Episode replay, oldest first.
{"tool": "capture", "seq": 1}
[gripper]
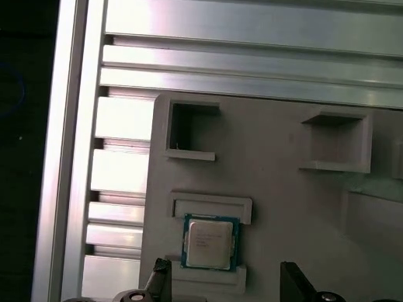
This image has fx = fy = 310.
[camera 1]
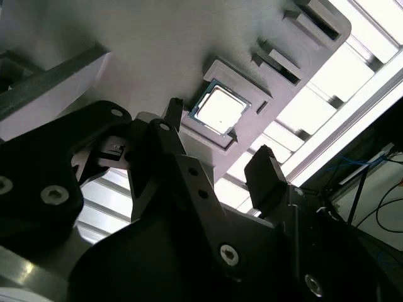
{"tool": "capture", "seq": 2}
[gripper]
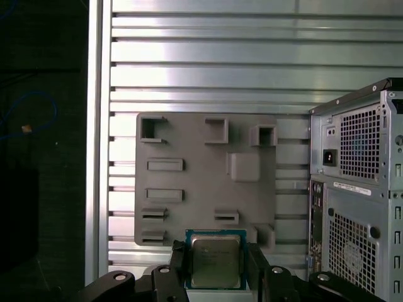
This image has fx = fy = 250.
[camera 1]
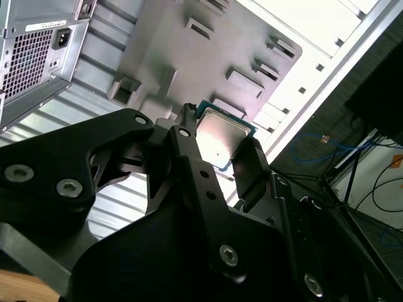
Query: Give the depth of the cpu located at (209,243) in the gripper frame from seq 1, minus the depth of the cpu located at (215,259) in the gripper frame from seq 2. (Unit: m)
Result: 0.059 m.
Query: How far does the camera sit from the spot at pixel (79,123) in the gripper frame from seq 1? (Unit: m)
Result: 0.235 m.
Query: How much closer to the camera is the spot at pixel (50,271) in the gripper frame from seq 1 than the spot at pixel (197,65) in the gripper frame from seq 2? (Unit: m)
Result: 0.164 m.
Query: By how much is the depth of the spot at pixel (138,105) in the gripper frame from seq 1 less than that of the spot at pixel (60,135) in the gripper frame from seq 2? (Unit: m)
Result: 1.021 m.
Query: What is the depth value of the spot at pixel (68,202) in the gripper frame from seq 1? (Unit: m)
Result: 0.236 m.
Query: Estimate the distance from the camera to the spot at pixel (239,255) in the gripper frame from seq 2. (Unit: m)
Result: 0.150 m.
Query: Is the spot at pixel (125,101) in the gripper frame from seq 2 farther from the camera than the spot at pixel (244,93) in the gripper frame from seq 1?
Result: Yes.
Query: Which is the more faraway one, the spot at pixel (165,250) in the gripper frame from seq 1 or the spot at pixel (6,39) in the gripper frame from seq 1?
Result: The spot at pixel (6,39) in the gripper frame from seq 1.
